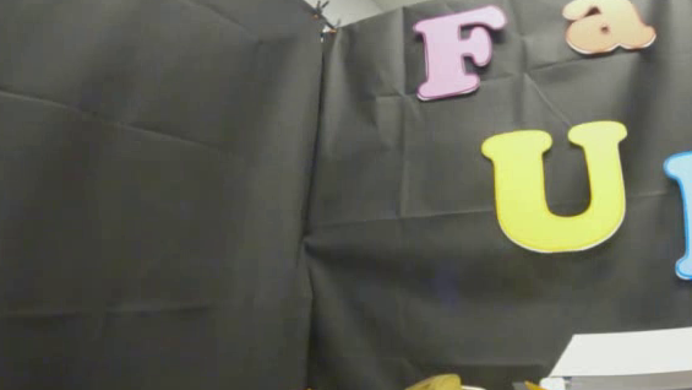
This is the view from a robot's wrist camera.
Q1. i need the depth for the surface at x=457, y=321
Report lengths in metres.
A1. 0.824 metres

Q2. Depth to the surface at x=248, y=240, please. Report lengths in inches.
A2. 36.4 inches

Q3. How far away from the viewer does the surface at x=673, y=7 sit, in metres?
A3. 0.723 metres

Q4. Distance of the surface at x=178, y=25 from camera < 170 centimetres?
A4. Yes

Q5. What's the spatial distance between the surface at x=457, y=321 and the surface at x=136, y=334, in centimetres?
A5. 70.1 centimetres

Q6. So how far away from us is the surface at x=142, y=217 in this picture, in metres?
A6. 0.740 metres

